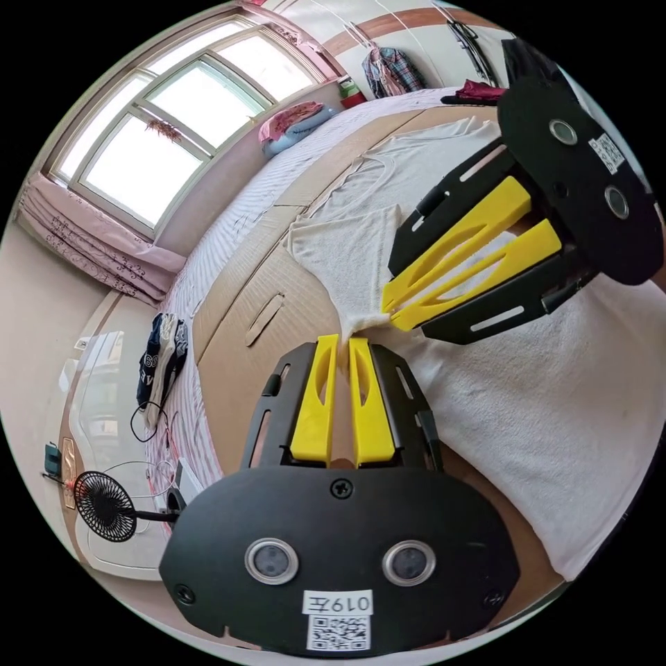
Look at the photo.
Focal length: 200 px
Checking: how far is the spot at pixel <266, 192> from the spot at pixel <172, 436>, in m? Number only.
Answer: 1.436
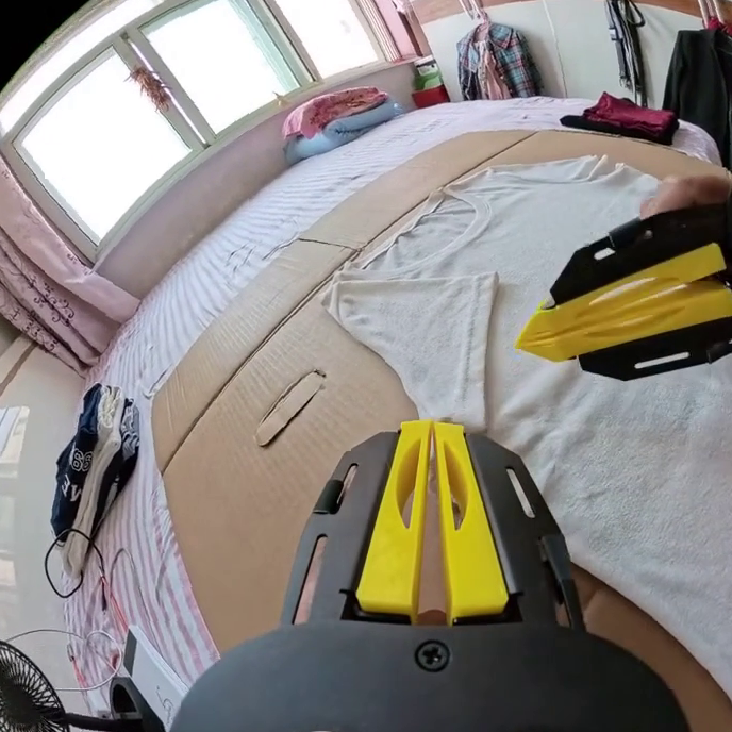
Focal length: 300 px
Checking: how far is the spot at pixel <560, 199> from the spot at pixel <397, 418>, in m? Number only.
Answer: 0.518
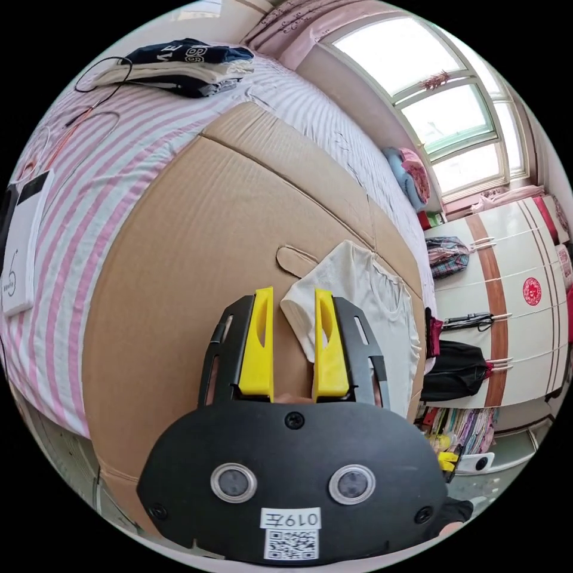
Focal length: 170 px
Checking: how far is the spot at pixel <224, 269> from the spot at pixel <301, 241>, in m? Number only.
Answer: 0.177
